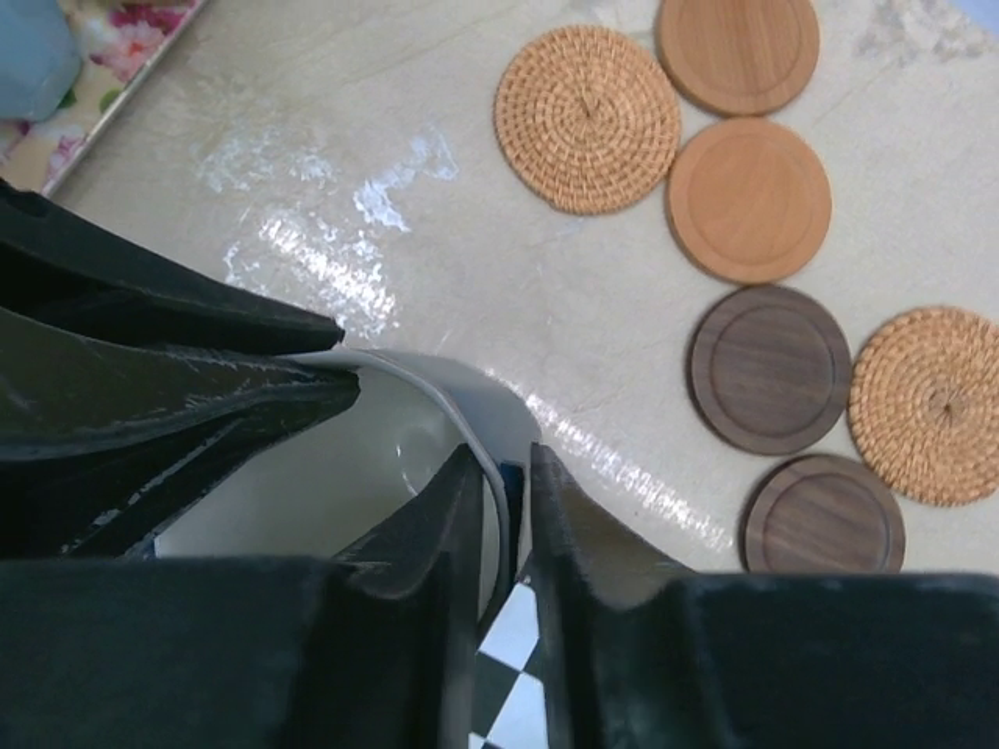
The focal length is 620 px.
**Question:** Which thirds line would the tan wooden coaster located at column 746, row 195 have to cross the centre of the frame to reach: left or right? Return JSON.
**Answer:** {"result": "left"}

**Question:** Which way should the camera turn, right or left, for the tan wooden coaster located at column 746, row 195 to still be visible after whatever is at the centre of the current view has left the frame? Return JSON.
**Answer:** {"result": "right"}

